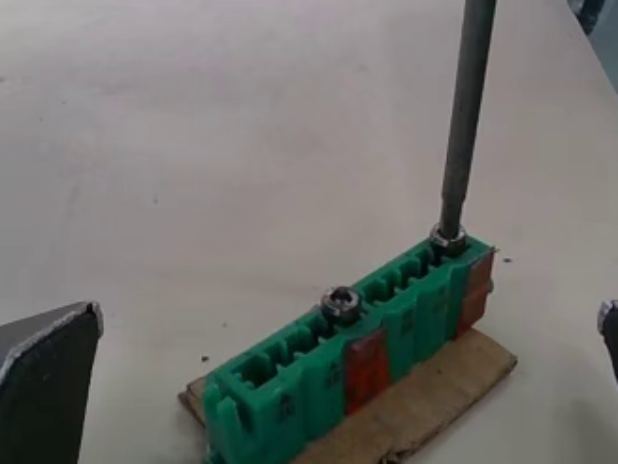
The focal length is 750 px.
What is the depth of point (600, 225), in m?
0.13
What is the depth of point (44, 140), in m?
0.14
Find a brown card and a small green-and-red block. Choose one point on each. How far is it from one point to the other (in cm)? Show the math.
Brown card: at (415, 410), depth ≈ 10.2 cm
Small green-and-red block: at (277, 397), depth ≈ 8.8 cm
Offset across the image ≈ 1.9 cm
Depth offset = 10.2 − 8.8 = 1.4 cm
Distance = √(offset across the image² + depth offset²) = √(1.9² + 1.4²) = 2.4 cm
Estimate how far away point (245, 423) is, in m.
0.09
